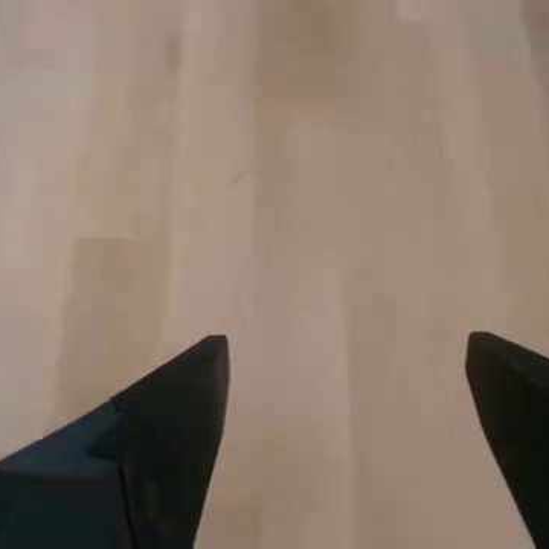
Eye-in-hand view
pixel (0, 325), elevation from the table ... 0.0 centimeters
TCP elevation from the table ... 14.6 centimeters
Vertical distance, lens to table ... 25.3 centimeters
